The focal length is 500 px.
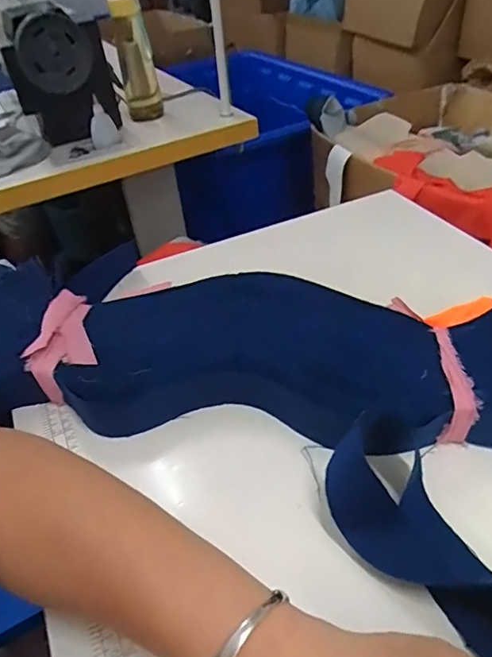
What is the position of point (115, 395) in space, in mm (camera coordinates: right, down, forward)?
(-100, 51, 380)

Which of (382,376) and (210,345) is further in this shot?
(210,345)

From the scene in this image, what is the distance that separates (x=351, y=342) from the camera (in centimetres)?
40.6

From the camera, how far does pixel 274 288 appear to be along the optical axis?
47.1cm

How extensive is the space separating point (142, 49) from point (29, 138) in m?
0.262

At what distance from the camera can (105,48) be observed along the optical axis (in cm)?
90.1

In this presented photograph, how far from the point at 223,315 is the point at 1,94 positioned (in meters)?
1.172

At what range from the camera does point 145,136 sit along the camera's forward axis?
982 millimetres

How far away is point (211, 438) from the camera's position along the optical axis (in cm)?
39.7

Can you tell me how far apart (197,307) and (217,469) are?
153mm

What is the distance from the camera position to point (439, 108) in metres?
1.292

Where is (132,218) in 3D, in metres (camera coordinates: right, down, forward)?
(-0.257, -0.249, 1.134)

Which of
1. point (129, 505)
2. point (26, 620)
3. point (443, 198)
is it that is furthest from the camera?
point (443, 198)

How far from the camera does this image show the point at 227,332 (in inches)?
17.00

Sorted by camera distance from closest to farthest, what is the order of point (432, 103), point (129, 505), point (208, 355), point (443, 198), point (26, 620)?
point (129, 505) < point (208, 355) < point (26, 620) < point (443, 198) < point (432, 103)

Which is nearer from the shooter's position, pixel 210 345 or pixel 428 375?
pixel 428 375

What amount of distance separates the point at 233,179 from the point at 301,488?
106.9cm

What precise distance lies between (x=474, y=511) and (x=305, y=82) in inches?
68.08

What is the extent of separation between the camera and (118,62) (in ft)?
3.122

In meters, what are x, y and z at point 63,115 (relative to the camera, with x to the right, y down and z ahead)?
(-0.318, -0.369, 0.876)

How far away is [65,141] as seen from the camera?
0.942 metres

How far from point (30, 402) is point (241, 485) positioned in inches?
7.98

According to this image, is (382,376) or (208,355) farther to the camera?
(208,355)
